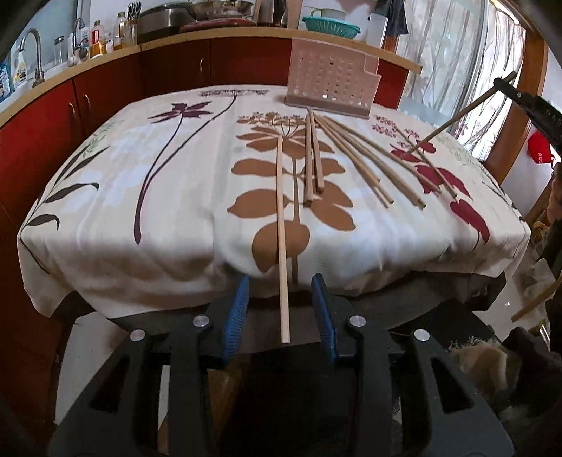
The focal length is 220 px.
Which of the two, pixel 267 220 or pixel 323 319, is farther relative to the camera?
pixel 267 220

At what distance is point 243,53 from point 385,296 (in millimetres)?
831

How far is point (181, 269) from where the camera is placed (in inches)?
6.31

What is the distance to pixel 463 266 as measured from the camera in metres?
0.217

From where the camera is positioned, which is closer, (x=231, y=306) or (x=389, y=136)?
(x=231, y=306)

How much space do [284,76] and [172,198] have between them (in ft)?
2.291

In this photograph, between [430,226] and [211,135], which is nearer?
[430,226]

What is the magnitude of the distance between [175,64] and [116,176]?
0.762 metres

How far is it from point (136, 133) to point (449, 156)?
63.0 centimetres

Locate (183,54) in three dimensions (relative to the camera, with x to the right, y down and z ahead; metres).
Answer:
(-0.381, -0.678, 0.583)

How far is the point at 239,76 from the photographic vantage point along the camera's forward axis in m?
0.658

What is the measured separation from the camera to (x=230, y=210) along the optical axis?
0.181m

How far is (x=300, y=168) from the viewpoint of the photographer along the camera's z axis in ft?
0.764

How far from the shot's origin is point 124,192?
0.604 ft

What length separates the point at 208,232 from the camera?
16.3 centimetres

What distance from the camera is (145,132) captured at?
0.275 metres

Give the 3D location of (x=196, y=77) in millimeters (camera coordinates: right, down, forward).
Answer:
(-335, -596, 664)

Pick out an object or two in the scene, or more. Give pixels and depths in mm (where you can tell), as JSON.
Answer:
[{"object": "single chopstick", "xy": [456, 116]}, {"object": "pink perforated utensil holder", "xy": [330, 84], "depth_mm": 339}, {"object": "flowered tablecloth", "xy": [158, 211], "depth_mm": 172}]
